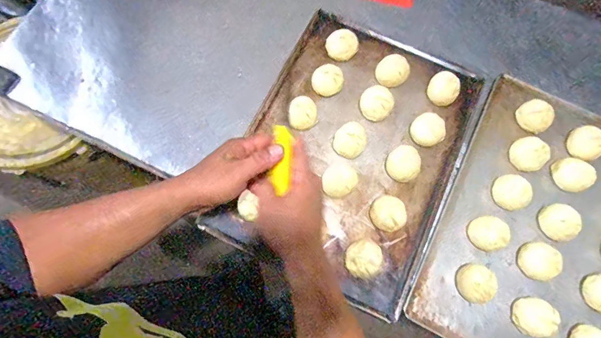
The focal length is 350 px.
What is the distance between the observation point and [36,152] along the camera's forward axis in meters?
0.908

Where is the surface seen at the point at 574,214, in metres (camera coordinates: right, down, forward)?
(0.405, 0.067, 0.522)

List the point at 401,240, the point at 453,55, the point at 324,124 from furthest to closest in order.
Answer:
1. the point at 453,55
2. the point at 324,124
3. the point at 401,240

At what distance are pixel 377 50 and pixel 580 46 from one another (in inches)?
14.82

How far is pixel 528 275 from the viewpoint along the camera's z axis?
0.530m

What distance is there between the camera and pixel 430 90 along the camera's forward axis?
0.609m

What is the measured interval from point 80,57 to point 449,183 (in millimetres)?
677

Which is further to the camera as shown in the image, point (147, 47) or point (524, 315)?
point (147, 47)

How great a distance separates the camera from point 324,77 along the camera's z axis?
58.6 centimetres

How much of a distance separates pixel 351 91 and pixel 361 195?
188mm

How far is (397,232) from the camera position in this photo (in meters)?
0.556

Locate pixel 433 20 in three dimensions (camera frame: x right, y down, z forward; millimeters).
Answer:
(266, -296, 706)

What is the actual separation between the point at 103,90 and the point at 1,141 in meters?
0.511

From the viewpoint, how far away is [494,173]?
1.911 feet

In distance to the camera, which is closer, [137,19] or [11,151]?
[137,19]

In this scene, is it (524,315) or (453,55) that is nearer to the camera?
(524,315)

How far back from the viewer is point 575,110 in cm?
60.6

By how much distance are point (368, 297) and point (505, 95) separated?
1.393 ft

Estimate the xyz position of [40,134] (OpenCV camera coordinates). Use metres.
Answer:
(-0.667, -0.090, 0.905)

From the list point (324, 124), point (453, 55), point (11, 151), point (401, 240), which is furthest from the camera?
point (11, 151)

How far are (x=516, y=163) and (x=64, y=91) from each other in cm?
77.7

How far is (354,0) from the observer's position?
0.706 meters

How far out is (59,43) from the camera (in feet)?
2.080
